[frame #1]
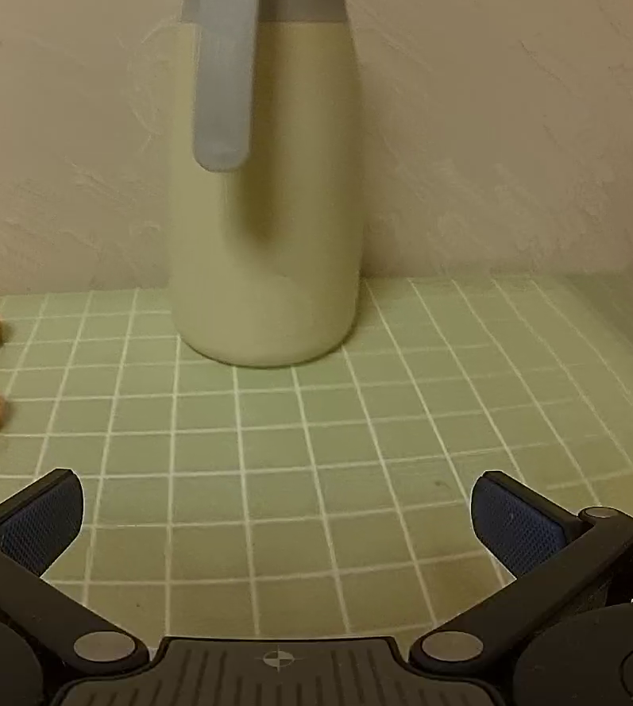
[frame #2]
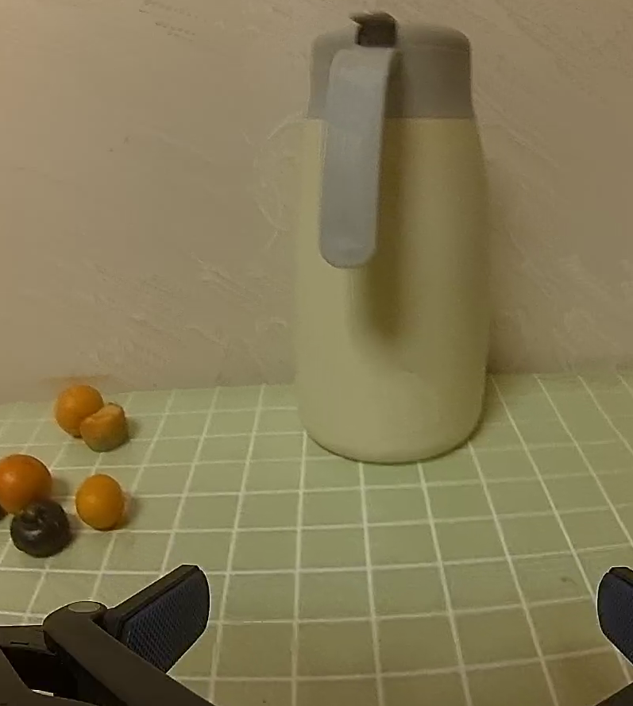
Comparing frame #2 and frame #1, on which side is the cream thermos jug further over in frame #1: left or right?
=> Left.
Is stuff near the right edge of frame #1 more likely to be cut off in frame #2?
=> Yes.
